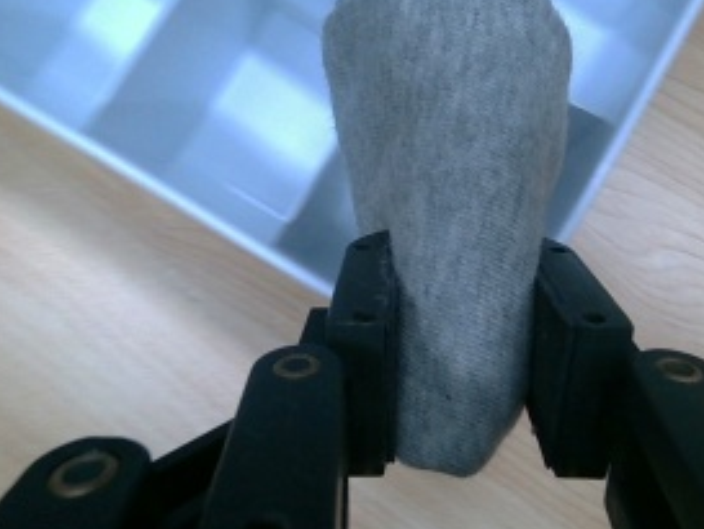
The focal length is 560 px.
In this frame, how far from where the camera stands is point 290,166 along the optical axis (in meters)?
0.21

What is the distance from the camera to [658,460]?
0.06 meters

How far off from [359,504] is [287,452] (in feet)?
0.53

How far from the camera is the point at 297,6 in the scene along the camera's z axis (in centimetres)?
20.2

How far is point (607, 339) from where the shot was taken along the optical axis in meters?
0.07

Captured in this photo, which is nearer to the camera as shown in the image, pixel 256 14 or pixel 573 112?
pixel 573 112

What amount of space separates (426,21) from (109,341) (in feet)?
0.59

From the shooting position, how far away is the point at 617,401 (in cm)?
7.3

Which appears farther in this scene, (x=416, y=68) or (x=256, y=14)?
(x=256, y=14)

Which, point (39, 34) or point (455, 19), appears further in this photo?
point (39, 34)

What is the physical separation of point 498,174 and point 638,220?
0.15 metres

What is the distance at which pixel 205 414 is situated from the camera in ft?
0.69

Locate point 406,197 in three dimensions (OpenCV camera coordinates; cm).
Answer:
(0.9, -1.0, 8.6)

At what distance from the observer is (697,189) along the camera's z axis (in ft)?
0.66

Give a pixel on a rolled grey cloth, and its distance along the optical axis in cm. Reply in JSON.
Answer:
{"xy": [449, 197], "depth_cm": 8.1}

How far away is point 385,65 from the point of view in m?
0.09

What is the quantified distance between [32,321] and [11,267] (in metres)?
0.02

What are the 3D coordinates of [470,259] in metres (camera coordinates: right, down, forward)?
(0.018, -0.001, 0.082)
